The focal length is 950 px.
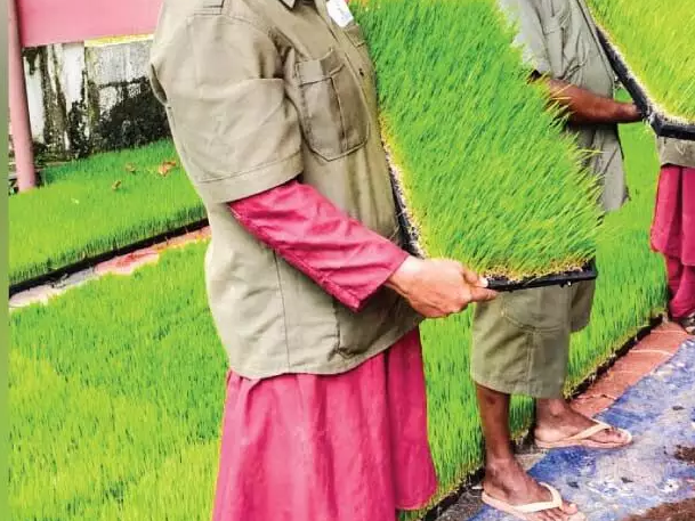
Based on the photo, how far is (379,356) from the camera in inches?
74.8

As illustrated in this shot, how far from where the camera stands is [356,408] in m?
1.85

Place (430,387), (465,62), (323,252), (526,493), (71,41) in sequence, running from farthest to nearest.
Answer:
(71,41), (430,387), (526,493), (465,62), (323,252)

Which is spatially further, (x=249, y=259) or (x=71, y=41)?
(x=71, y=41)

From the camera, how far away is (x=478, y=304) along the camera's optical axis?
2.84 m

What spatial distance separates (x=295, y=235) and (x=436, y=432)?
149 centimetres

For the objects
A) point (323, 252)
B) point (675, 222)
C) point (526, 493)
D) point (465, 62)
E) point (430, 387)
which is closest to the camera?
point (323, 252)

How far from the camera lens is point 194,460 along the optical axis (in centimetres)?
286

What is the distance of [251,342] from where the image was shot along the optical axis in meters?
1.78

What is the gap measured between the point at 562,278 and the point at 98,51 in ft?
15.1

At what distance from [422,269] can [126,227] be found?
3383 mm

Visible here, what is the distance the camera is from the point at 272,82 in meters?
1.57

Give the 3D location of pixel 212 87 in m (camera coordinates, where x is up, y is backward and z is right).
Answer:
(0.28, -1.55, -0.21)

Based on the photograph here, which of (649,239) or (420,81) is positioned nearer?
(420,81)

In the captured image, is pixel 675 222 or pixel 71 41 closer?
pixel 675 222

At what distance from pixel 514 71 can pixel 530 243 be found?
17.7 inches

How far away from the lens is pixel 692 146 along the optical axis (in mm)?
3655

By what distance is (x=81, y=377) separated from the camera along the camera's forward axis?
3440 mm

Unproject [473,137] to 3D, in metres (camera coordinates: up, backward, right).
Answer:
(0.25, -1.92, 0.25)

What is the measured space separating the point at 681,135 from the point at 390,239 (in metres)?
0.95

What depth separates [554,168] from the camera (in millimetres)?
1953

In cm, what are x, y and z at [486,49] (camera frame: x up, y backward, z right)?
(46, -203, 30)

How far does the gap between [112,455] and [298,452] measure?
1.28 meters
